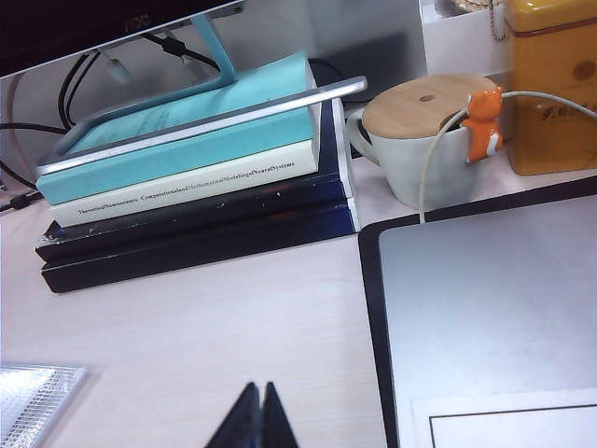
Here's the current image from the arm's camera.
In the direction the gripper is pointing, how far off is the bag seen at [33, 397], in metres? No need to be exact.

0.12 m.

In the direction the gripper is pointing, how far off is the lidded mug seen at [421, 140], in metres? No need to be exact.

0.23 m.

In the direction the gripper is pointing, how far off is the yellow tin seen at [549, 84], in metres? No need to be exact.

0.25 m.

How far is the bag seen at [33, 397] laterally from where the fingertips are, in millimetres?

Left: 183 mm.

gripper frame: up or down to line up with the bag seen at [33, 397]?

Down.

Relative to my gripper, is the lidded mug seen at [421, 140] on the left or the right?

Right.

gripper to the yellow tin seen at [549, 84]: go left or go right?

Right.

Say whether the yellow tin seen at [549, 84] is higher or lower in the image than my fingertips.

Higher.

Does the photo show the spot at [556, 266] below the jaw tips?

No.

